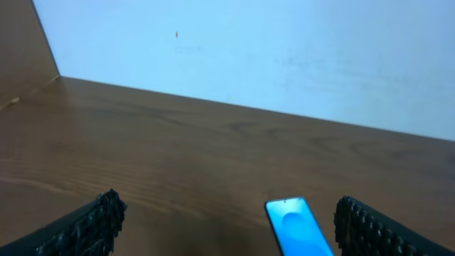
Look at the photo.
Compute the lateral displacement of the phone at (301,239) from the center of the fingertips. Report lengths in centimetres. A rough figure will do. -> 11 cm to the right.
Still short of the phone at (301,239) after the jaws advance 41 cm straight ahead? (yes/no) -> No.
How much do I need to move up or down, in my own frame, to center the gripper on the phone at (301,239) in centimetres? A rough figure will do. -> 23 cm down.
